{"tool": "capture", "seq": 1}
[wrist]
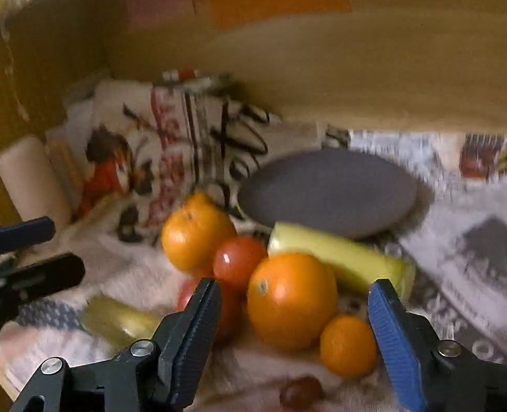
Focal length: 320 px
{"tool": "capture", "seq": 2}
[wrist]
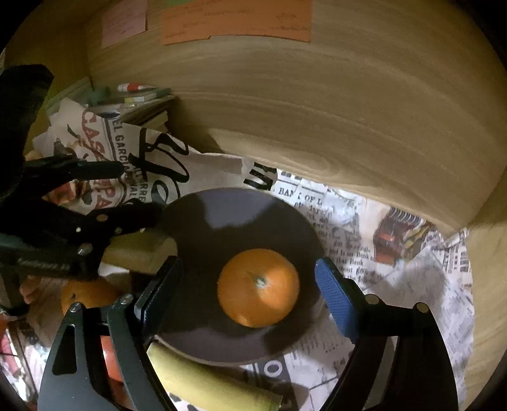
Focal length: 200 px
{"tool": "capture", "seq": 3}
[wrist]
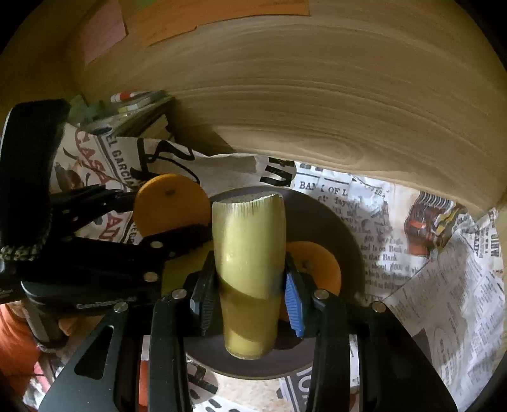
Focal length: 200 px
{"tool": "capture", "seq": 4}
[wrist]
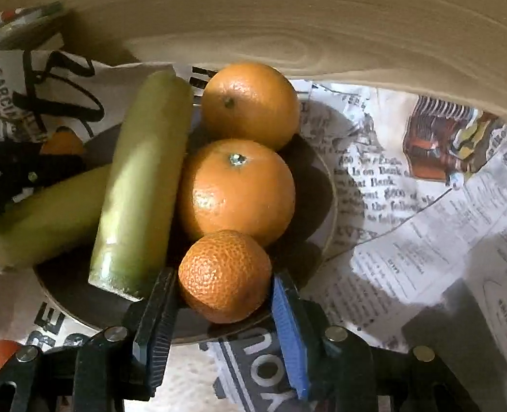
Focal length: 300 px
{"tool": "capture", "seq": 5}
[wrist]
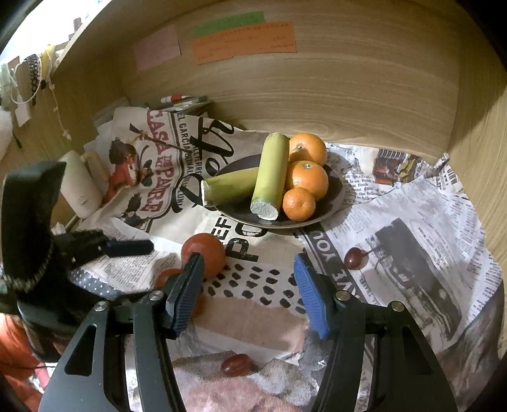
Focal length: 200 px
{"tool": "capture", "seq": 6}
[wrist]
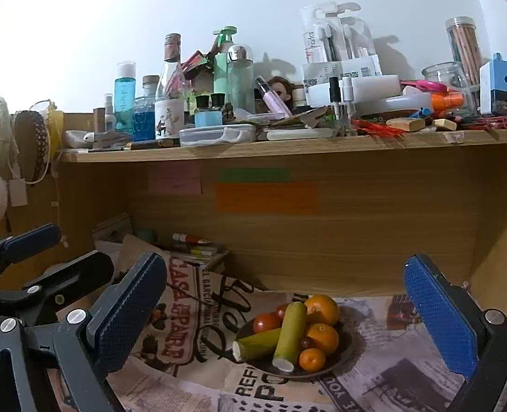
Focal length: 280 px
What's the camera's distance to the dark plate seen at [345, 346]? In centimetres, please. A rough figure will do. 41 cm
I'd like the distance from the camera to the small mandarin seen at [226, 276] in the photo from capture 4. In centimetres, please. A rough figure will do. 10 cm
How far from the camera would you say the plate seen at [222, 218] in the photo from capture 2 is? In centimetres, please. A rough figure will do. 23 cm
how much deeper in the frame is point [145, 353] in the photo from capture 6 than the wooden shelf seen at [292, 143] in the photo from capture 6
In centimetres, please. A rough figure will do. 14 cm
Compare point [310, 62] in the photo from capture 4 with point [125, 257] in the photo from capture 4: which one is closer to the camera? Point [125, 257] in the photo from capture 4
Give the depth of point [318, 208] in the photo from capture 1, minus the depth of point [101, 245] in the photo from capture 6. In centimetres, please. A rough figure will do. -25 cm
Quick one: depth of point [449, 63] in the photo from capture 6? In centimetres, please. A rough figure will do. 28 cm
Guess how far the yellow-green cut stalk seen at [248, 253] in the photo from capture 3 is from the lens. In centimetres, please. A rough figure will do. 8 cm
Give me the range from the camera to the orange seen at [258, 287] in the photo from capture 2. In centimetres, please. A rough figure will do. 13 cm
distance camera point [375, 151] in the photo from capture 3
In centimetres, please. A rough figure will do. 18 cm
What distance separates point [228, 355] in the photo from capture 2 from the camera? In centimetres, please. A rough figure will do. 12 cm
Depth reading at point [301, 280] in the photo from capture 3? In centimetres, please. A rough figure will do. 9 cm
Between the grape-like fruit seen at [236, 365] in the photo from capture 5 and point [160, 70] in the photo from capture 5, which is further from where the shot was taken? Point [160, 70] in the photo from capture 5
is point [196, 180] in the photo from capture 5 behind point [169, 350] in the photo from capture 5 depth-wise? Yes
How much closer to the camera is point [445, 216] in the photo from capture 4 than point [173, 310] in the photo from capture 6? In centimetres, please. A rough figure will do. 33 cm
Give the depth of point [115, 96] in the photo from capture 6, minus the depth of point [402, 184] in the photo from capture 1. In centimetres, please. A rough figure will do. 16 cm
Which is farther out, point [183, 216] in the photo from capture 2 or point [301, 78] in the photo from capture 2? Point [183, 216] in the photo from capture 2
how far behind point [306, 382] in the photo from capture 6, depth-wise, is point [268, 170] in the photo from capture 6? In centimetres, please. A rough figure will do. 18 cm
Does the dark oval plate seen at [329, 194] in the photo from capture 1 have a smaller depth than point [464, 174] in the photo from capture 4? No
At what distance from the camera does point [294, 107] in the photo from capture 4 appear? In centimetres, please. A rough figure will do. 19 cm
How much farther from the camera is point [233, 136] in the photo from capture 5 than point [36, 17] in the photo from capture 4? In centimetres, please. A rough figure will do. 15 cm
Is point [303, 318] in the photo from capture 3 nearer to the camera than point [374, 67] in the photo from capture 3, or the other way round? Point [303, 318] in the photo from capture 3
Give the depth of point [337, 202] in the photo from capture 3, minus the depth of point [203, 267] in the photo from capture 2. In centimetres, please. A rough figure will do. 4 cm
